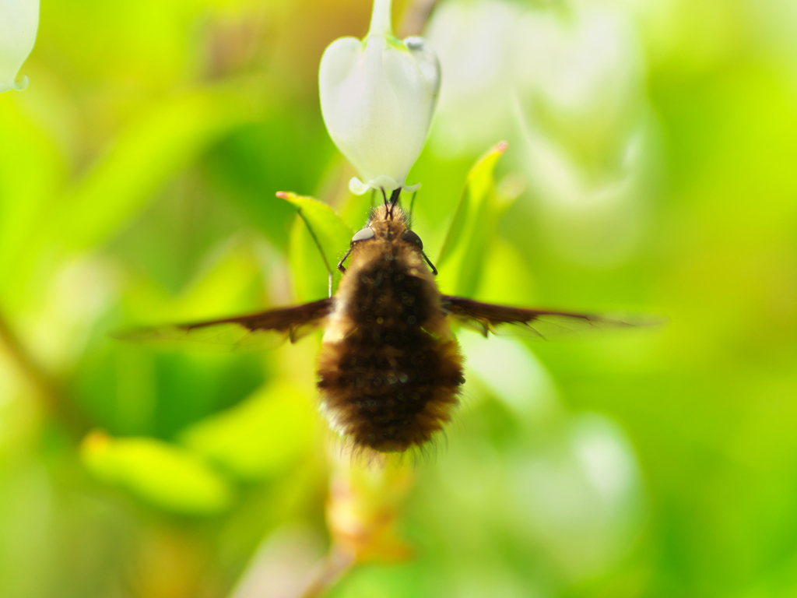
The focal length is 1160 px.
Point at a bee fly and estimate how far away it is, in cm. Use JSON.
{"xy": [390, 336], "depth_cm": 5.0}
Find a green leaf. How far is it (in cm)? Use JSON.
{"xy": [149, 160], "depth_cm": 7.5}
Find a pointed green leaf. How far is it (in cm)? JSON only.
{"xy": [471, 229], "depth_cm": 5.7}
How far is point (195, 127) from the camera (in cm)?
7.4
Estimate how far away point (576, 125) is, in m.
0.066
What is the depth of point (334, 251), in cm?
5.5
